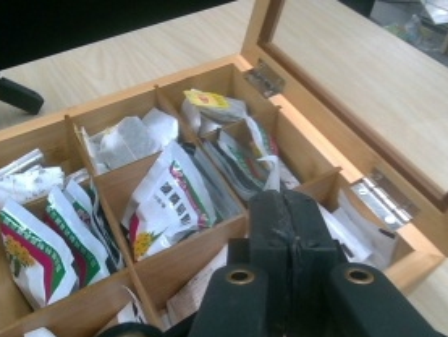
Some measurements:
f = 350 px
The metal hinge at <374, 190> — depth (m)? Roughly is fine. 0.22 meters.
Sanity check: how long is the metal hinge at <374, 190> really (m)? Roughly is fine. 0.04 meters.
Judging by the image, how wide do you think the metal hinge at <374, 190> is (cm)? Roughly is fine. 2 centimeters.
